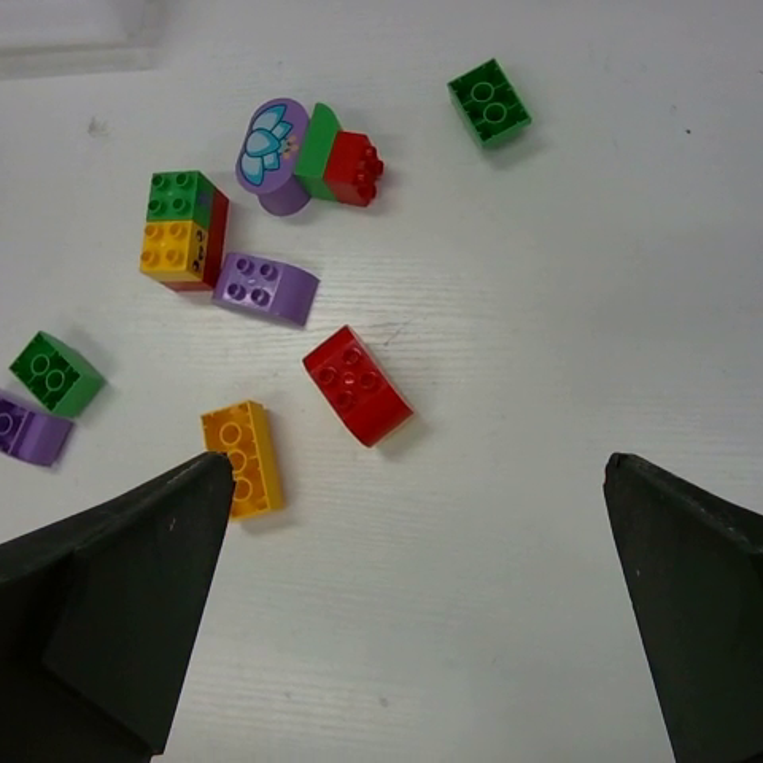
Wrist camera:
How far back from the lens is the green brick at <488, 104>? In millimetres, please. 365 mm
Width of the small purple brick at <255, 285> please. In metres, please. 0.031 m
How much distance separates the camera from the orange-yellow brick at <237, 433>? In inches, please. 14.1 in
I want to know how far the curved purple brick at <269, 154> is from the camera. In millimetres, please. 369 mm
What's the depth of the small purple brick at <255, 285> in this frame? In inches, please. 14.5 in
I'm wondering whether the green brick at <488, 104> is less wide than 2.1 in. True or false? true
